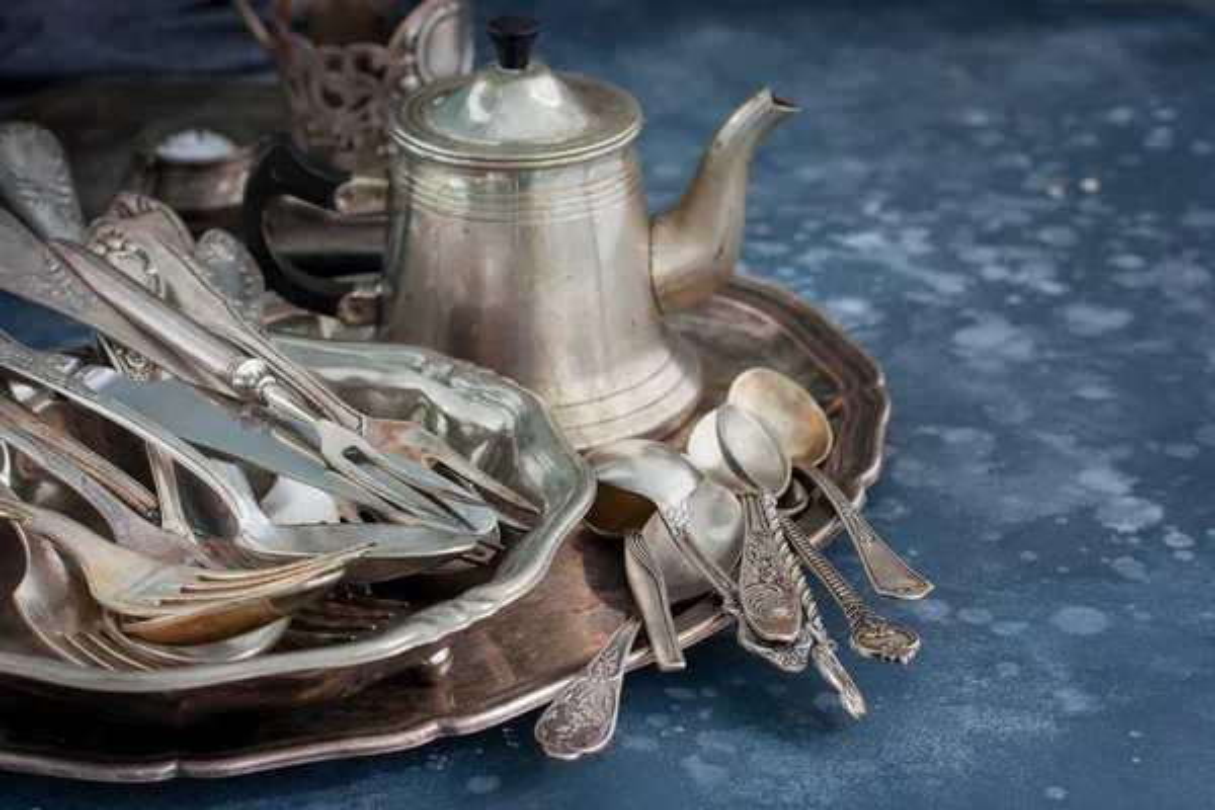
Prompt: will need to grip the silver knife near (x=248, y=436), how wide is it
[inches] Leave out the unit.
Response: 0.8

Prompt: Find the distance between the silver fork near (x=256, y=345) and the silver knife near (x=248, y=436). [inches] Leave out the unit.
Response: 2.0

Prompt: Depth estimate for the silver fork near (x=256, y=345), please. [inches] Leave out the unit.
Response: 31.6

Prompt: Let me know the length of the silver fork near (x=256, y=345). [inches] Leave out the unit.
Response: 7.3

